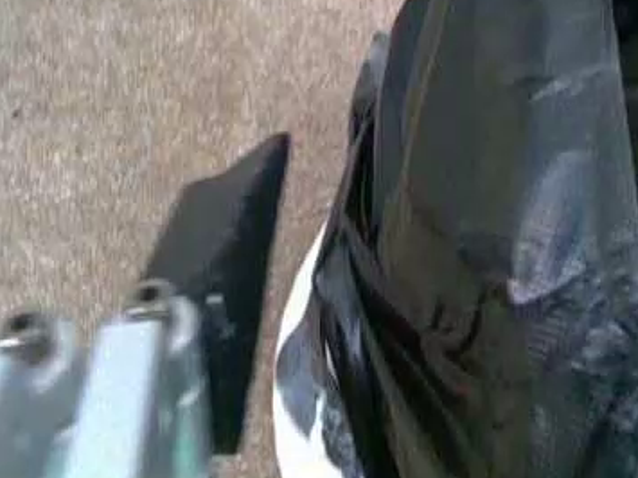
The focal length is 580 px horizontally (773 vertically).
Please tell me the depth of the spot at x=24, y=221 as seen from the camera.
Around 326 millimetres.
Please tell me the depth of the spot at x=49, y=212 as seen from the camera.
Around 331 millimetres.
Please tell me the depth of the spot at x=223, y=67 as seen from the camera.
Around 382 millimetres.
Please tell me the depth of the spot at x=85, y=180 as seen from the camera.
Around 341 millimetres.
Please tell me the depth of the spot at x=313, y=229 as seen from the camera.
Around 377 millimetres.
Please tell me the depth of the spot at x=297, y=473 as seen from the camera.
Around 334 millimetres.
